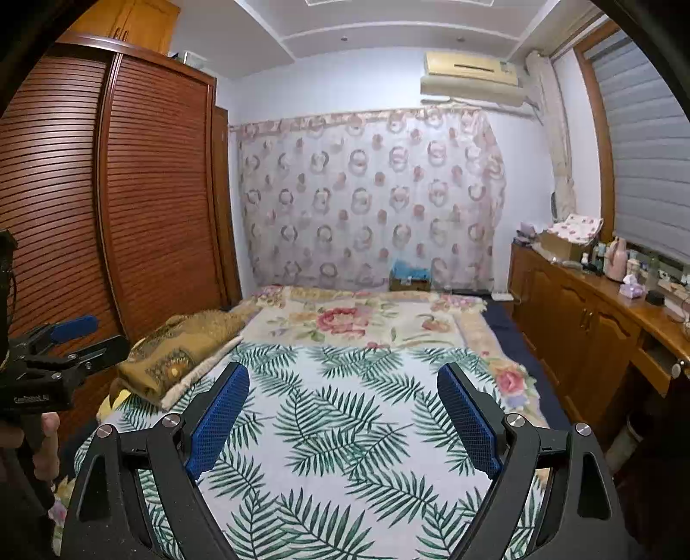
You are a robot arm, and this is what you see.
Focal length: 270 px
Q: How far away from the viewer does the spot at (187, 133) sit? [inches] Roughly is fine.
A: About 40 inches from the camera.
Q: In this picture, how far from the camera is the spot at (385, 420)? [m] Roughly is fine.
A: It's 0.37 meters away.
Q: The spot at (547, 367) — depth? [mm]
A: 1296 millimeters from the camera.
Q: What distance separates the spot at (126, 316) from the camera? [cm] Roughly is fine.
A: Estimated at 78 centimeters.
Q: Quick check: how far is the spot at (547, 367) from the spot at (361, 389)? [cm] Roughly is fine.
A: Estimated: 153 centimeters.
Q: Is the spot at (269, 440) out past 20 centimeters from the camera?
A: yep
